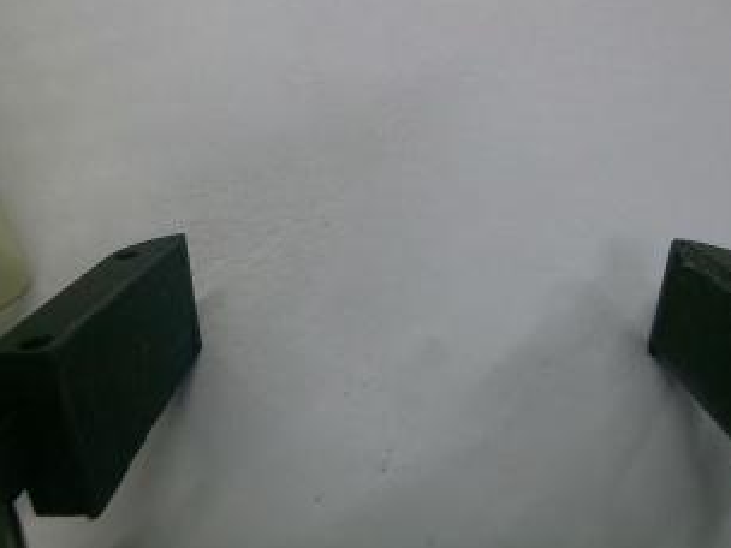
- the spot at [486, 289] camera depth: 10.4 cm
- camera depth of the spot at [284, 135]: 12.2 cm
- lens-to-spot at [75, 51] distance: 13.5 cm
